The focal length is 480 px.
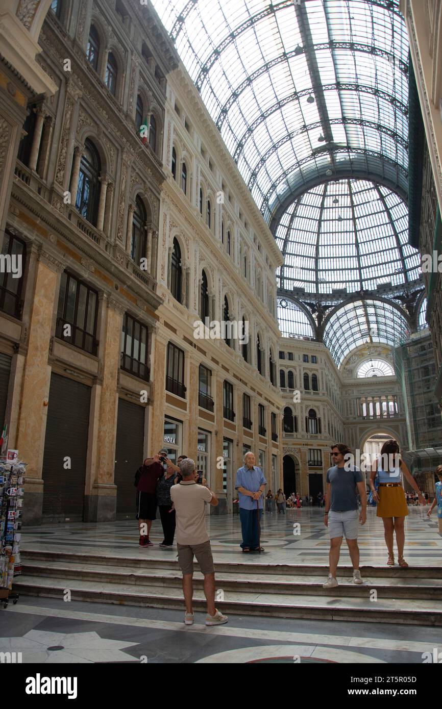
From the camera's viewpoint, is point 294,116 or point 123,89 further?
point 294,116

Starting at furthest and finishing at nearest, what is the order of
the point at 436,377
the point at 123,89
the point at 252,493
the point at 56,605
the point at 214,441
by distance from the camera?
the point at 436,377, the point at 214,441, the point at 123,89, the point at 252,493, the point at 56,605

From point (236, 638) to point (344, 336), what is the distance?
2892 inches

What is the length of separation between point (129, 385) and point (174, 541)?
7.75 m

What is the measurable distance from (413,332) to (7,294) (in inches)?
2039

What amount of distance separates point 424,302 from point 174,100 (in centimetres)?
4294

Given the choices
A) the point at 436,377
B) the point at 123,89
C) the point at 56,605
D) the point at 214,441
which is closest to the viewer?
the point at 56,605

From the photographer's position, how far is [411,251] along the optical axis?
55969 mm

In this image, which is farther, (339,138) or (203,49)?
(339,138)

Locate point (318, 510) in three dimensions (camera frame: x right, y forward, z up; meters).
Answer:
(7.08, 34.59, -11.35)

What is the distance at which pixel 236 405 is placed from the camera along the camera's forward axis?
27000 mm

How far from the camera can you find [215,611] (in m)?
4.43

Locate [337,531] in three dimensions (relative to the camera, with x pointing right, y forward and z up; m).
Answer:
(1.29, 5.28, -1.97)

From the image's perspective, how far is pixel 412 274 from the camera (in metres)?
56.9

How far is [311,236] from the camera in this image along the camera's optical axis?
2357 inches

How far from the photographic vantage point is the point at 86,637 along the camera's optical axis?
155 inches

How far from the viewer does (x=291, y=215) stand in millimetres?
56500

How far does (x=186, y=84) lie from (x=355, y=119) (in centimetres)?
2571

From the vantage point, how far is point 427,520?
1780cm

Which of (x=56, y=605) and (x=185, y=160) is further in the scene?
(x=185, y=160)

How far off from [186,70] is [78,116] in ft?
34.1

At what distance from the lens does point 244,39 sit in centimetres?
2978

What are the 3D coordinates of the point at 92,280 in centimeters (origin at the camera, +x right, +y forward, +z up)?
(-394, 1459, 228)
